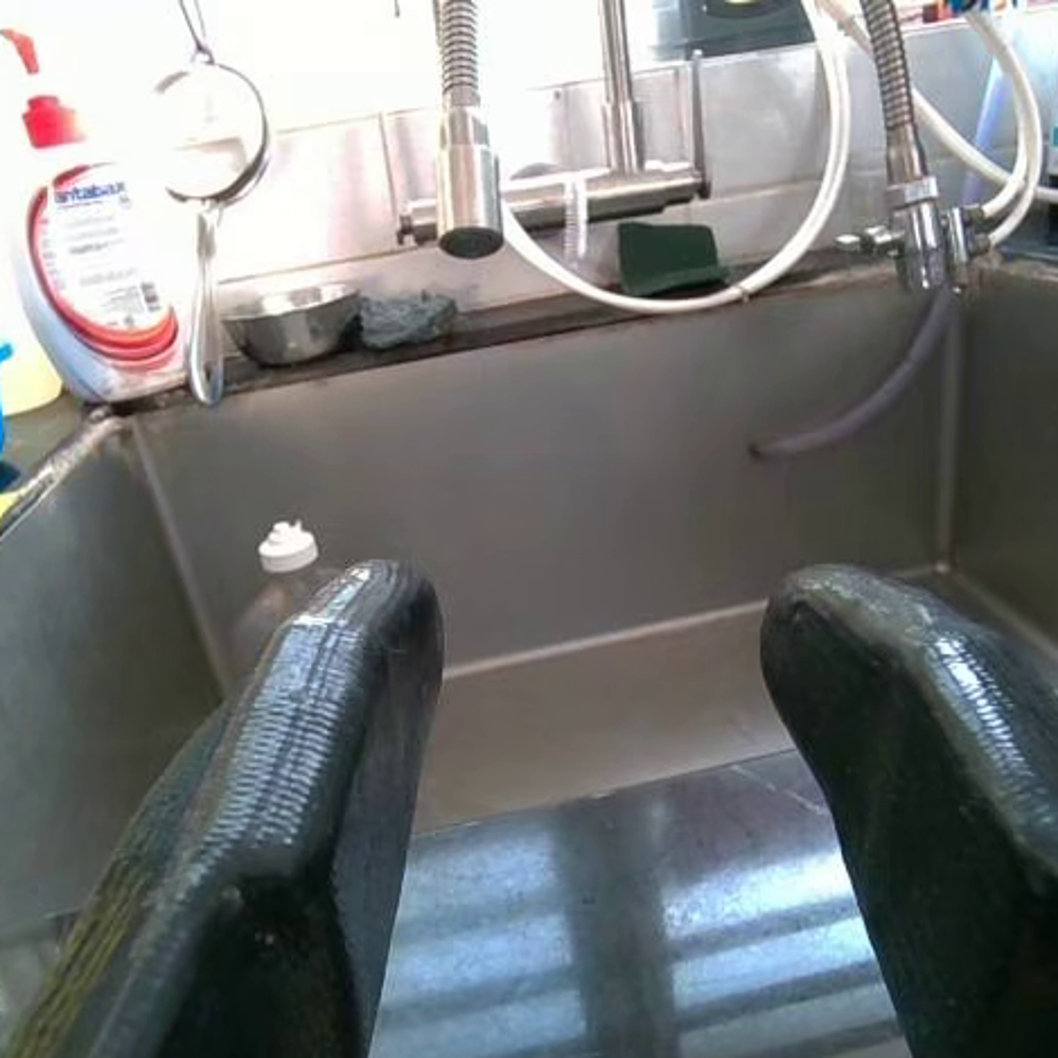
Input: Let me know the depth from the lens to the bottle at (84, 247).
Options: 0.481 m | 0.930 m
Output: 0.481 m
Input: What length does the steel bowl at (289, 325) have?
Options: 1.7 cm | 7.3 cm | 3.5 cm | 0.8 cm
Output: 7.3 cm
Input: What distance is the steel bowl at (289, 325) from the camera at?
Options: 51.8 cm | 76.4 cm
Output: 51.8 cm
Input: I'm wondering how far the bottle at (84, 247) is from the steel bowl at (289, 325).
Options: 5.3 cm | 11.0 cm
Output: 11.0 cm
